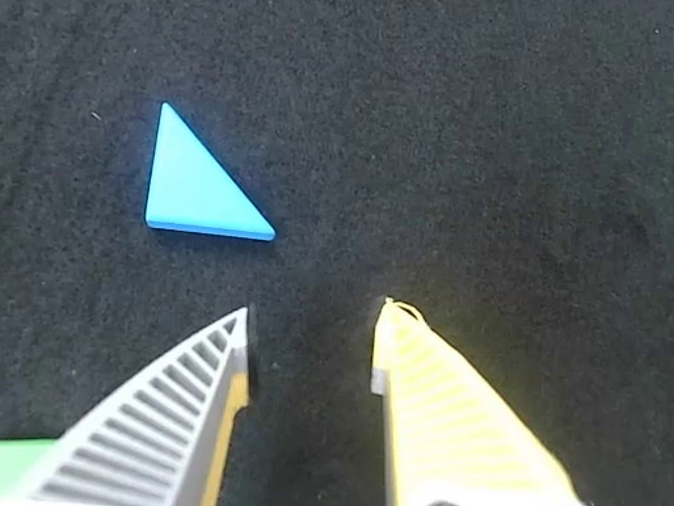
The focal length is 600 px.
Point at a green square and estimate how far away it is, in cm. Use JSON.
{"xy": [4, 462], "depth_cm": 13.6}
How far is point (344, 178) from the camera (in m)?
0.173
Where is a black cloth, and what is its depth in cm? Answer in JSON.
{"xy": [464, 117], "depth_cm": 18.3}
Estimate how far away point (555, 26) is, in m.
0.195
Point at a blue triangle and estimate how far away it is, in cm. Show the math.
Position in the image: (193, 197)
Opposite edges: (151, 226), (222, 167)
Size in pixels = sqrt((222 - 151)**2 + (226 - 167)**2) = 92 px
Real size ~ 2.4 cm
Depth = focal length * real size / size in pixels = 600 * 2.4 / 92 = 15.7 cm
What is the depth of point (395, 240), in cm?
17.0
